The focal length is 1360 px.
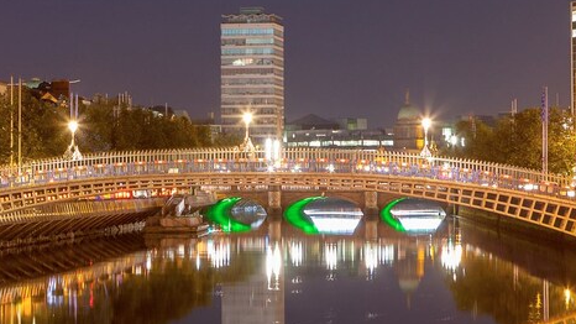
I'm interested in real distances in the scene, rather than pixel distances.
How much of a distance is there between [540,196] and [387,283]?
329 inches

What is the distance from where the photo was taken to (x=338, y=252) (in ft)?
256

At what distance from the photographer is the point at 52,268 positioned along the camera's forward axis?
6442 cm

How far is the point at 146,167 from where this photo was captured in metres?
55.6

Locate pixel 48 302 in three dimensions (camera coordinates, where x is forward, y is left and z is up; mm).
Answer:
(50248, 8926, -5248)

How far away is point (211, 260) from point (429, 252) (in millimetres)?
13816

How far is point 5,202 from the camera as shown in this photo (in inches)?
2233

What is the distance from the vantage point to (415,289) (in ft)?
183

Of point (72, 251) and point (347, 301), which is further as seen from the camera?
point (72, 251)

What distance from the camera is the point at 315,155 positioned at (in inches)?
2129

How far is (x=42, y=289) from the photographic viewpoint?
54.6 metres

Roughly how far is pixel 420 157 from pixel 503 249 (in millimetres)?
24649

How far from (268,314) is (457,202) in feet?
34.4

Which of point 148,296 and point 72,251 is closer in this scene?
point 148,296

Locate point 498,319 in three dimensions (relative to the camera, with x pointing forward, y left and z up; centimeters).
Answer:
(4566, -695, -522)

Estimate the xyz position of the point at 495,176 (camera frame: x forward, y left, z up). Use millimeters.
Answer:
(53942, -8065, -557)

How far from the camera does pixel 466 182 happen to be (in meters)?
53.5

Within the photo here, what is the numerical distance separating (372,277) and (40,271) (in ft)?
50.6

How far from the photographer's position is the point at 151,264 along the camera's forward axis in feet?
224

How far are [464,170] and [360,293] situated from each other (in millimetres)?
6384
